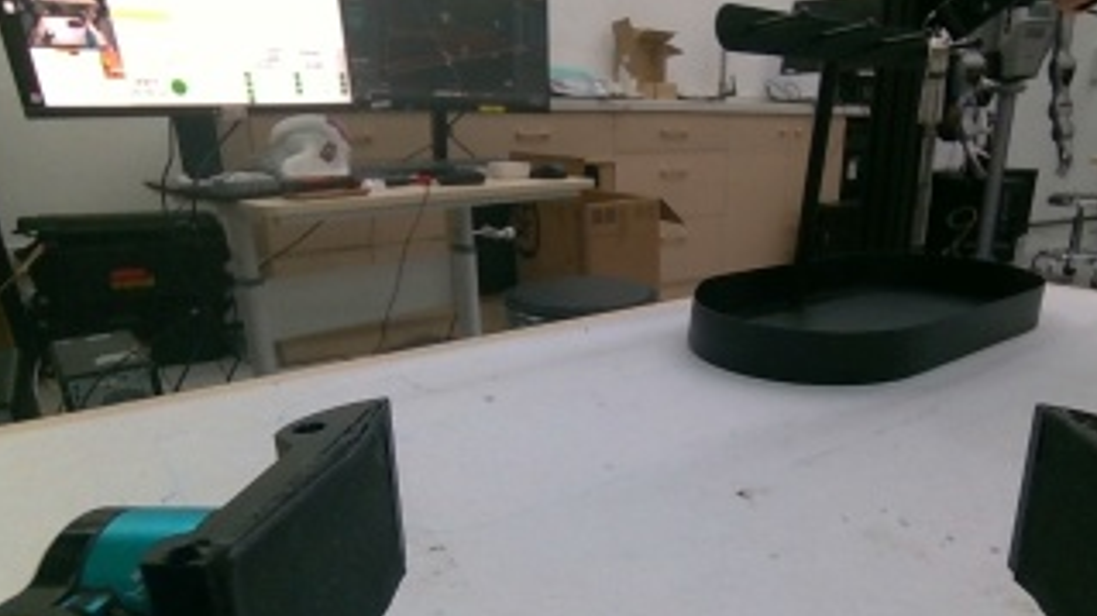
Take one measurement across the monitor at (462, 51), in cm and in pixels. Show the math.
Actual size ≈ 41.9 cm
Opposite edges: (349, 51), (545, 51)
Size in the image = 545 − 349 = 196 px
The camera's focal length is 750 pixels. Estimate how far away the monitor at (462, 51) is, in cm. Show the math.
Distance from the camera = focal length × actual size ÷ size in the image = 750 × 41.9 ÷ 196 = 160.3 cm
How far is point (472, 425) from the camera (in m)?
0.367
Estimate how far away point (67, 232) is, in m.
1.667
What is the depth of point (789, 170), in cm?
293.0
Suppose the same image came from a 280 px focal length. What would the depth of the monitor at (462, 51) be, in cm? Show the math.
Distance from the camera = focal length × actual size ÷ size in the image = 280 × 41.9 ÷ 196 = 59.9 cm
